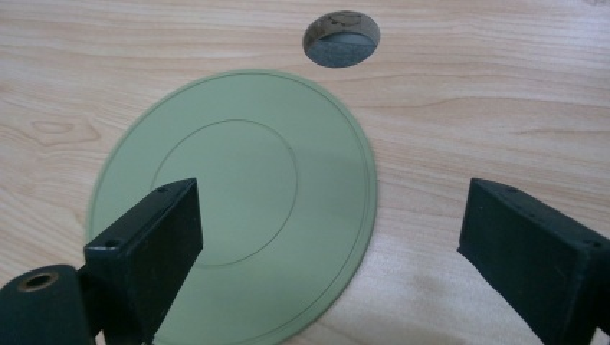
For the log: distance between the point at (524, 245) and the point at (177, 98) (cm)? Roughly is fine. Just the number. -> 20
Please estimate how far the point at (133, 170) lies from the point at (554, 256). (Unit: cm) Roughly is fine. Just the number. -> 20
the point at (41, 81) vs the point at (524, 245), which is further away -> point at (41, 81)
